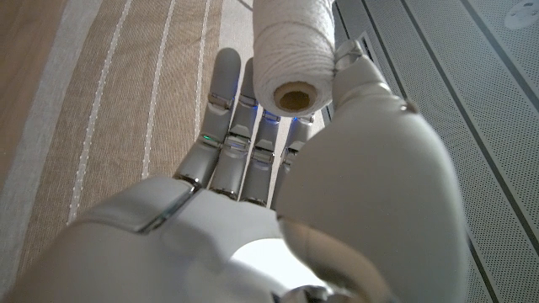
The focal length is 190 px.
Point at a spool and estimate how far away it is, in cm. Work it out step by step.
Location: (294, 50)
Edges: (253, 58), (334, 58)
Size in the image = 334 − 253 = 81 px
Physical size ≈ 4.2 cm
Depth = focal length × physical size / size in the image = 190 × 4.2 / 81 = 9.9 cm
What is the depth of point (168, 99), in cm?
50.1
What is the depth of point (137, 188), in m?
0.07
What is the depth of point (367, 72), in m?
0.08
